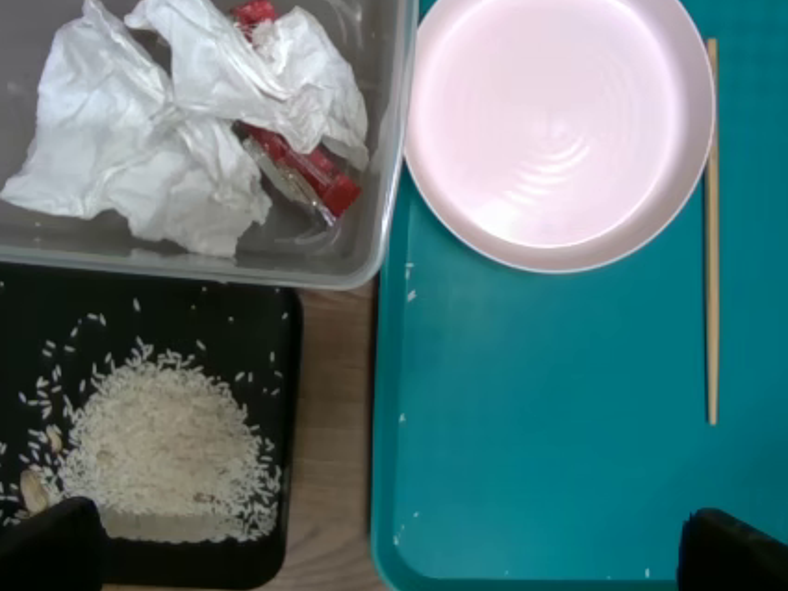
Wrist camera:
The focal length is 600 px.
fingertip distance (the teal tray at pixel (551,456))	32 cm
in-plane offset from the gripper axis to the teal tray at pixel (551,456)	right 10 cm / down 18 cm
